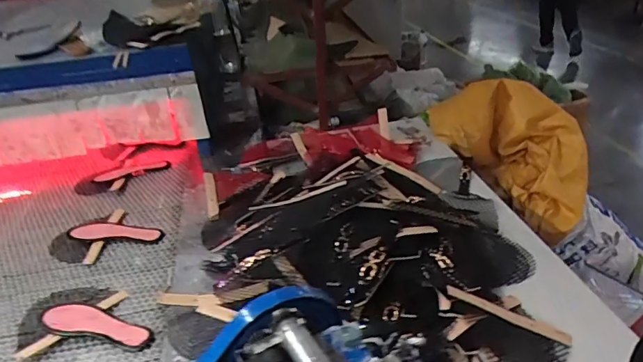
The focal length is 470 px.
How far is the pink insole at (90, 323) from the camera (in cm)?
91.2
